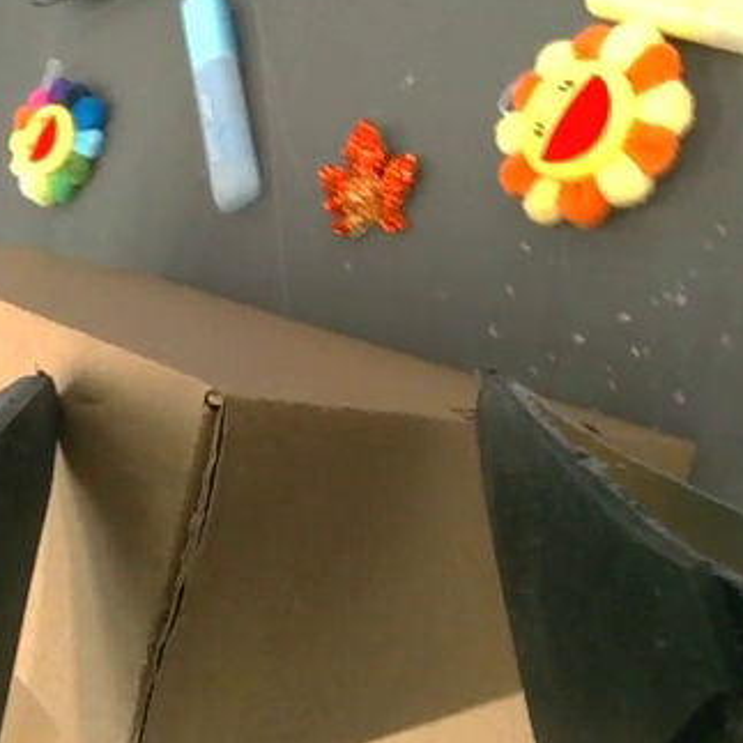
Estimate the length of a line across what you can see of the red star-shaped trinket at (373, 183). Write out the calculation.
Actual span ≈ 3.9 cm
Endpoints: (335, 232), (397, 155)
Apparent span = √((397 - 335)² + (232 - 155)²) = 99 px
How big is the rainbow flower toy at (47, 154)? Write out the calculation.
Actual span ≈ 6.8 cm
Endpoints: (24, 194), (86, 88)
Apparent span = √((86 - 24)² + (194 - 88)²) = 123 px
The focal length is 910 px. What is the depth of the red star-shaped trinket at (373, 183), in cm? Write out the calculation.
Depth = focal length · actual span / apparent span = 910 · 3.9 / 99 = 35.8 cm
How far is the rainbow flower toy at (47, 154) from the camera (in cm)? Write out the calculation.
Depth = focal length · actual span / apparent span = 910 · 6.8 / 123 = 50.3 cm
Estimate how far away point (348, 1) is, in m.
0.390
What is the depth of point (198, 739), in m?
0.127
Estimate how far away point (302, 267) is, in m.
0.370
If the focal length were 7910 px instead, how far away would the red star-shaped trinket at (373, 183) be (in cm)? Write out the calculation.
Depth = focal length · actual span / apparent span = 7910 · 3.9 / 99 = 311.6 cm
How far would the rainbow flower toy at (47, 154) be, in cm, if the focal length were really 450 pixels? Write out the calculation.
Depth = focal length · actual span / apparent span = 450 · 6.8 / 123 = 24.9 cm
